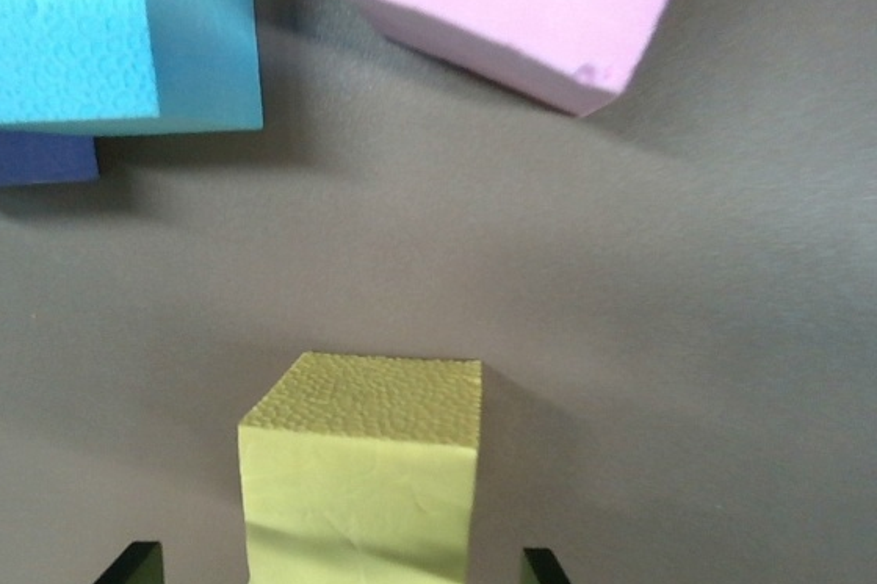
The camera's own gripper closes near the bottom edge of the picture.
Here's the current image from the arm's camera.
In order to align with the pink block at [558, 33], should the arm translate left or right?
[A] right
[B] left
A
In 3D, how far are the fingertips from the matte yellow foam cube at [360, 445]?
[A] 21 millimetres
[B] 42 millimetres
B
